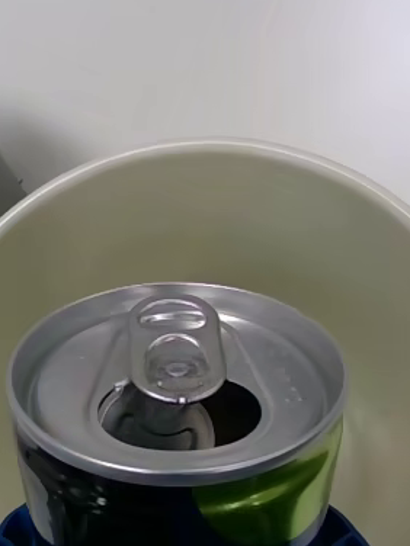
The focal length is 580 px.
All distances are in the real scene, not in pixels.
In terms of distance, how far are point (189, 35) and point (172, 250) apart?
31.2 centimetres

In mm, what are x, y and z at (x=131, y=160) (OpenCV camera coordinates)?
(-28, -42, 216)

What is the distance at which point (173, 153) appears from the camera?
214 millimetres

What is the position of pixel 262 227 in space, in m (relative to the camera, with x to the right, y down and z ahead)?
(0.024, -0.019, 0.246)

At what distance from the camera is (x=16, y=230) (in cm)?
22.1

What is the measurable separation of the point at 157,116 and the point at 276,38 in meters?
0.119

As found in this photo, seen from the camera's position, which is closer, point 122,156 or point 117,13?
point 122,156

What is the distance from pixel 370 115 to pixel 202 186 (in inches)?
11.05

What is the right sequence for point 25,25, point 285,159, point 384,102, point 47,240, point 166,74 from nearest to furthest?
point 285,159 → point 47,240 → point 384,102 → point 166,74 → point 25,25

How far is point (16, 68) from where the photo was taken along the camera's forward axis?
532 mm

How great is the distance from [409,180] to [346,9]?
16.2cm

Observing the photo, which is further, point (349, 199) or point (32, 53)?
point (32, 53)

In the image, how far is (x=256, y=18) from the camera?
507mm

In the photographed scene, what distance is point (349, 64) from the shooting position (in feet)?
1.572

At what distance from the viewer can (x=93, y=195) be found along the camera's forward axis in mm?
228

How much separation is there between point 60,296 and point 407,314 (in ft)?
0.487

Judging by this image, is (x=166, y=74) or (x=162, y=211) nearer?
(x=162, y=211)

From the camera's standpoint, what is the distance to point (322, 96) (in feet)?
1.552

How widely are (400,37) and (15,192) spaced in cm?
32.9

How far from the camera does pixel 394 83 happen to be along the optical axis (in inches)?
18.44

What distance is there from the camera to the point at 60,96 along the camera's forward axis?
51.4 centimetres

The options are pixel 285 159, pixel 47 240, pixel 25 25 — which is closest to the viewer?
pixel 285 159

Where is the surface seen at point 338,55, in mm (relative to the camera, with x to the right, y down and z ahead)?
(107, -175, 483)
